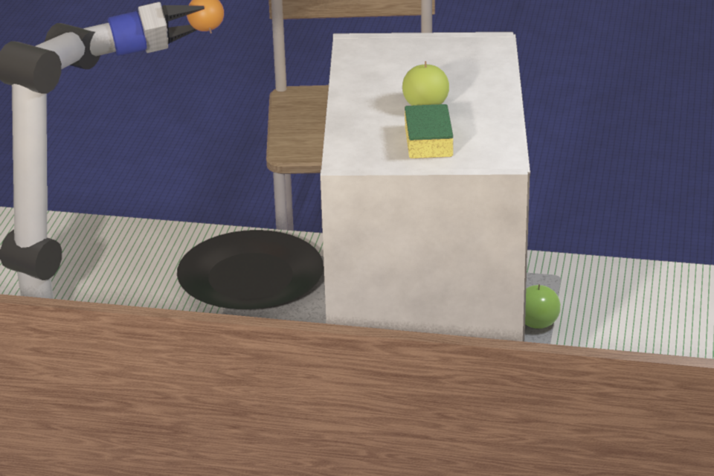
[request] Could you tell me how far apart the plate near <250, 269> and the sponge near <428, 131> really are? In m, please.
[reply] 0.66m.
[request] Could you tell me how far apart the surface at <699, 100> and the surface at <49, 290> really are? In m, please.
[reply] 3.07m.
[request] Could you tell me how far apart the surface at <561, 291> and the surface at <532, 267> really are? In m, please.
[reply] 0.09m.
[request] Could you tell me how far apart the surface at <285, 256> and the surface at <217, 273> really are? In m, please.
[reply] 0.13m.
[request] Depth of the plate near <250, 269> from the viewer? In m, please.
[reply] 3.19m.
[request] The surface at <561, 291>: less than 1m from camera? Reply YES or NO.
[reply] NO.
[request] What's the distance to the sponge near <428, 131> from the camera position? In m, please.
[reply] 2.64m.
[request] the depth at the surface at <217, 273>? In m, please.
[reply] 3.18m.
